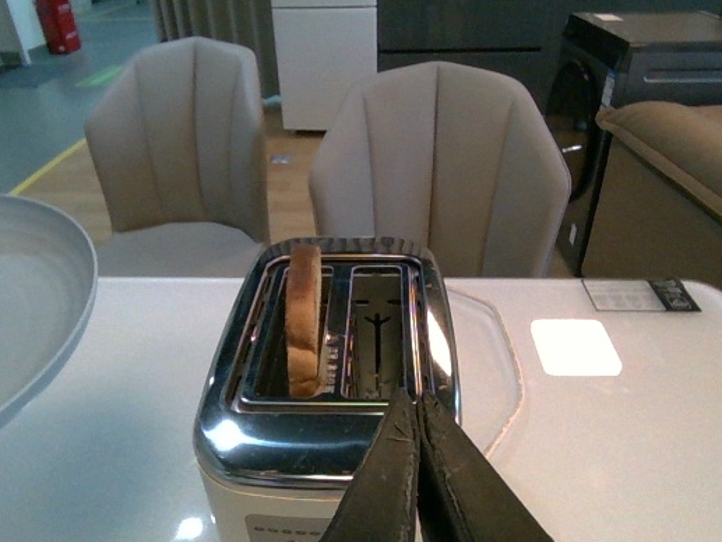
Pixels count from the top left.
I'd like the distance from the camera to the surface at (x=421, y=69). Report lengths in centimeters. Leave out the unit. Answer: 110.9
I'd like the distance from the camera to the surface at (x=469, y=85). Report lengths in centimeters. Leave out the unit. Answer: 109.7
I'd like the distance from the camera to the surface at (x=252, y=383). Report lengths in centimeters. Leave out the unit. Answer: 32.3
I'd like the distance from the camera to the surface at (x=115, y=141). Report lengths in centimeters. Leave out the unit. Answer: 134.9
